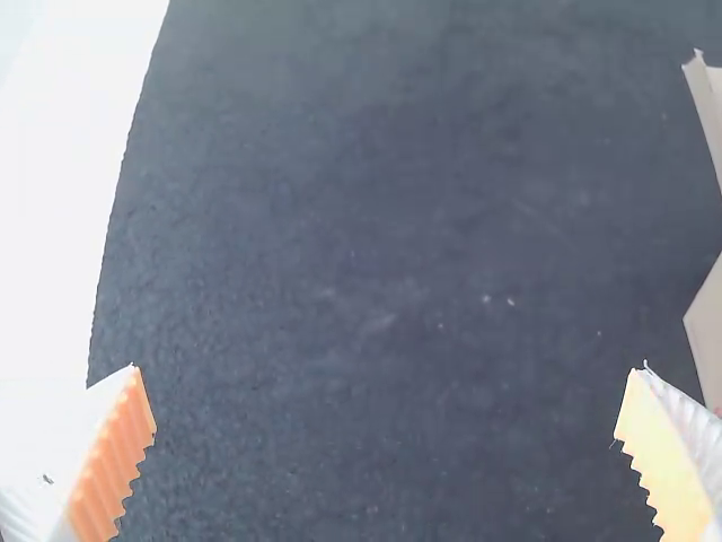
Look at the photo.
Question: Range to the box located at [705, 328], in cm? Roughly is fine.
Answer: 35 centimeters.

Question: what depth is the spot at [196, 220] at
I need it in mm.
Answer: 464 millimeters.

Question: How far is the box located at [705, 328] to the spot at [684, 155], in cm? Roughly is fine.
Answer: 19 centimeters.

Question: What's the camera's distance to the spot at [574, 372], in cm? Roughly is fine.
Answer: 38 centimeters.

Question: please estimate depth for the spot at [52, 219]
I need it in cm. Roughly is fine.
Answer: 49 centimeters.

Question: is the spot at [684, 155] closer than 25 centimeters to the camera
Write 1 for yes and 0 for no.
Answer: 0

